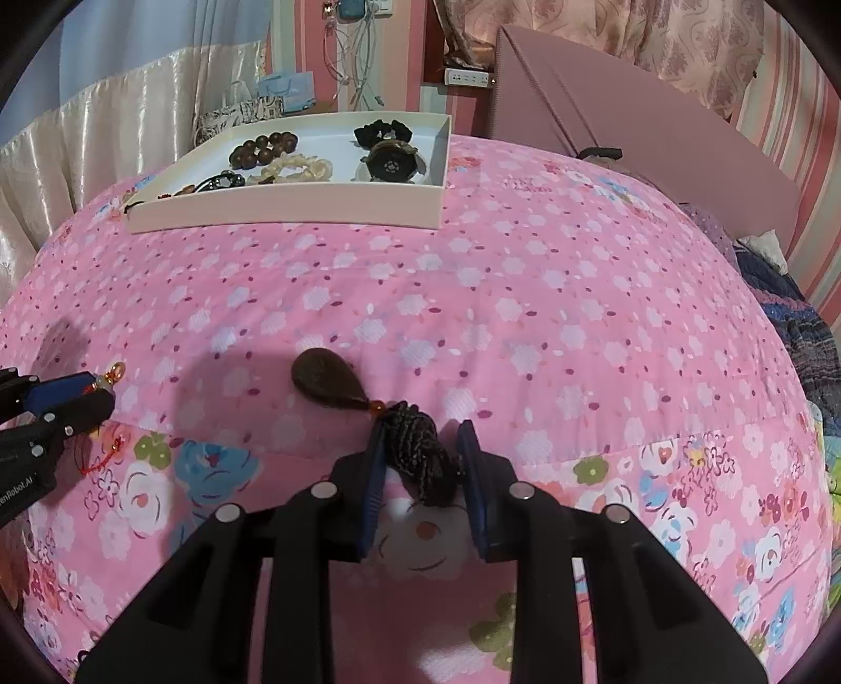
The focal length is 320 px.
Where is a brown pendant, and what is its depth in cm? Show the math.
Pixel: (325, 382)
Edge pixels: (319, 404), (351, 367)
Apparent size = sqrt((351 - 319)^2 + (404 - 367)^2) = 49 px
True size: about 2.2 cm
Distance from the camera = focal length * true size / apparent size = 320 * 2.2 / 49 = 14.4 cm
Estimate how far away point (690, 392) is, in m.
0.139
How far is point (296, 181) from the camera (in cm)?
22.8
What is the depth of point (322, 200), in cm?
20.6
